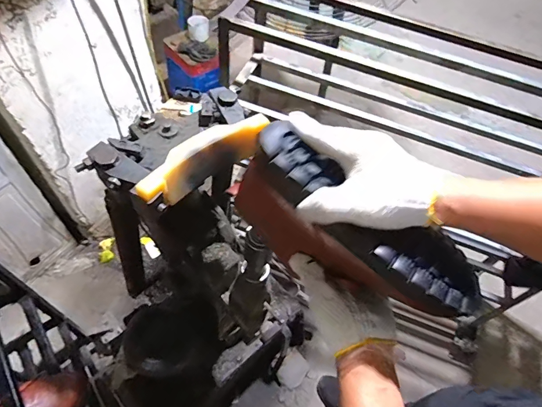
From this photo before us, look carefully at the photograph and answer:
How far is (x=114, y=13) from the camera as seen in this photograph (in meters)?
1.05

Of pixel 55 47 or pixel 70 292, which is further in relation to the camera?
pixel 70 292

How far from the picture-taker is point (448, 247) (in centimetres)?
41.7

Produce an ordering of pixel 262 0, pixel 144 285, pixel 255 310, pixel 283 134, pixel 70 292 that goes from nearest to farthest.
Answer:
pixel 283 134 < pixel 255 310 < pixel 262 0 < pixel 144 285 < pixel 70 292

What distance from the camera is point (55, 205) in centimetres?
128.9

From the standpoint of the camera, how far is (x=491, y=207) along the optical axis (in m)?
0.36

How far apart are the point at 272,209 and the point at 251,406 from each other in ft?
3.65

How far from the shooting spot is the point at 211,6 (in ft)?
7.29

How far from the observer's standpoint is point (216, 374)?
1.08 meters

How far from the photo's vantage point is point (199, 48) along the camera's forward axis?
1736mm

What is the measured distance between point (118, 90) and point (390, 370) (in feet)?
3.88

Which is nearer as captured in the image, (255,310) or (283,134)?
(283,134)

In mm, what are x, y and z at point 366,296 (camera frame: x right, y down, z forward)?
(108, 105, 426)

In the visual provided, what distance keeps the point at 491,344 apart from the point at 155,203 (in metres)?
1.63

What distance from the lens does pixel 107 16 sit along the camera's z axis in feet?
3.43

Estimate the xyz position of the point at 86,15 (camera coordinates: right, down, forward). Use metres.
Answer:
(-0.485, -0.492, 0.989)

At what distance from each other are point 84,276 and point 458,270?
1433 millimetres

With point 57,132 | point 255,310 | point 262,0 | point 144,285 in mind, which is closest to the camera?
point 255,310

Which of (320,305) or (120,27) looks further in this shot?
(120,27)

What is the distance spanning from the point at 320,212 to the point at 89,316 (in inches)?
50.40

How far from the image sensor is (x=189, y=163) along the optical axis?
0.50 meters

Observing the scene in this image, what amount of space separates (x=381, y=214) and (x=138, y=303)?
1.30m

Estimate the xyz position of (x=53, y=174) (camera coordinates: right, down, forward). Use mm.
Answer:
(-667, -90, 1155)
